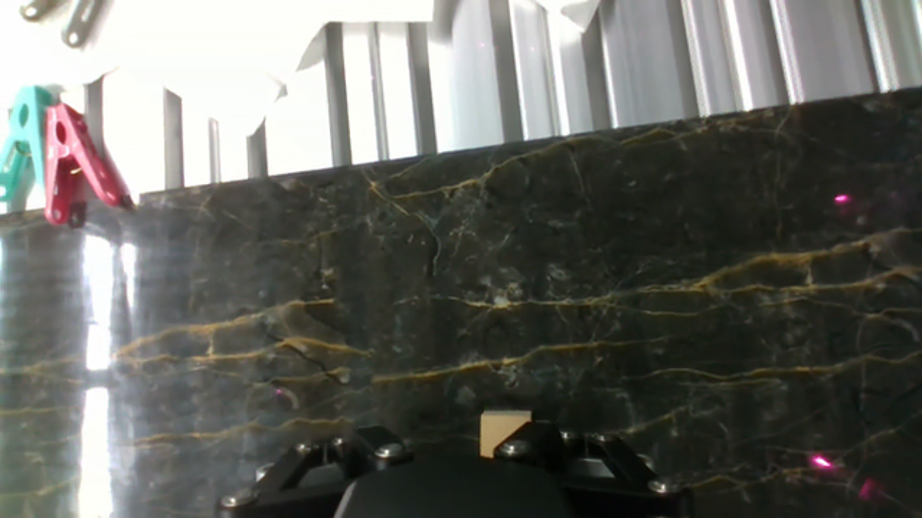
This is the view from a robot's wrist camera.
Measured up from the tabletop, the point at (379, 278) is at 0.0 centimeters.
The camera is 27.8 centimeters above the tabletop.
